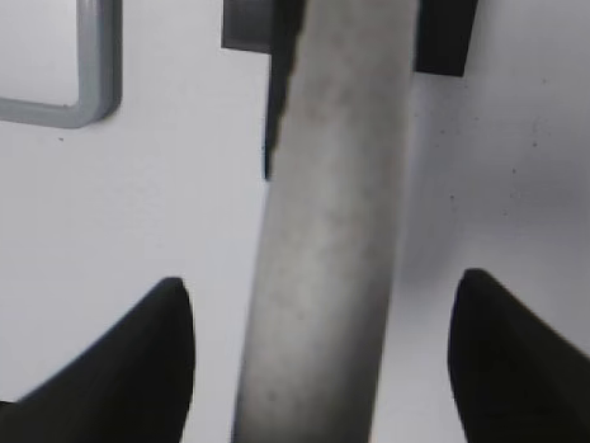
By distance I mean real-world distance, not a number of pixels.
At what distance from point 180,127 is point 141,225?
0.139 feet

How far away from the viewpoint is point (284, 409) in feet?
0.248

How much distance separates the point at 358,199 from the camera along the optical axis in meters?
0.069

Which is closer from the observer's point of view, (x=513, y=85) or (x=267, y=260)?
(x=267, y=260)

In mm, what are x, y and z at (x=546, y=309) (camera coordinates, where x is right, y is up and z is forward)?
(96, -34, 236)

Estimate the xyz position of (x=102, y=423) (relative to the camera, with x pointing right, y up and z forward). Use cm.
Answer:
(-2.3, -2.4, 7.8)

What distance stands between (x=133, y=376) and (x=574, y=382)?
2.33 inches

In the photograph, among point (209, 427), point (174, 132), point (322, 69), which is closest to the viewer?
point (322, 69)

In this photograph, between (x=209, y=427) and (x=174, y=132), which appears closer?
(x=174, y=132)

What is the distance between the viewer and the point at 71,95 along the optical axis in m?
0.211

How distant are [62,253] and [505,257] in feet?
0.548

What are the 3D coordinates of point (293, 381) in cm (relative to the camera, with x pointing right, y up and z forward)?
(0.0, -1.9, 7.5)

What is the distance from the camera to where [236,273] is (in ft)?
0.792

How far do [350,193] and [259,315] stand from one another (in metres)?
0.019

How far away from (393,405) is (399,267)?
6.6 centimetres

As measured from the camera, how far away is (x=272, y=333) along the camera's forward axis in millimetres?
74

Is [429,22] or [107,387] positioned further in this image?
[429,22]

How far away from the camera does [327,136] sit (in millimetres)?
66

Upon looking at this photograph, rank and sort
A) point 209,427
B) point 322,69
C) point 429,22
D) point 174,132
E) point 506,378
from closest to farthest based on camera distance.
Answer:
point 322,69
point 506,378
point 429,22
point 174,132
point 209,427

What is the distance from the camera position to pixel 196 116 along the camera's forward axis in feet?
0.708

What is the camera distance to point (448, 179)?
21.7 cm

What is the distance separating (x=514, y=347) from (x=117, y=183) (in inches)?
6.82

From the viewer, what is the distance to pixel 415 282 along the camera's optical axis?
0.236 metres
